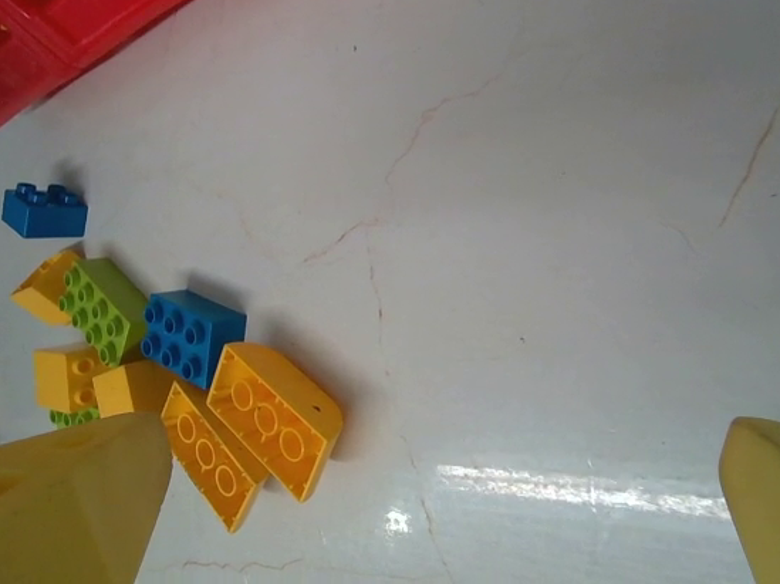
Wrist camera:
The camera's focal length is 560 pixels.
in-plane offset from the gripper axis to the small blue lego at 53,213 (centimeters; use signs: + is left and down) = 22.2, 5.4
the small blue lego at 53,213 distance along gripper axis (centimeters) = 21.7
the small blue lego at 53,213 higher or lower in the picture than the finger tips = higher
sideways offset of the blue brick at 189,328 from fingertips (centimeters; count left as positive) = 11.1
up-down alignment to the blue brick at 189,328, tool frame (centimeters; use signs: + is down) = 7.1
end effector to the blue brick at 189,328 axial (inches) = 5.1
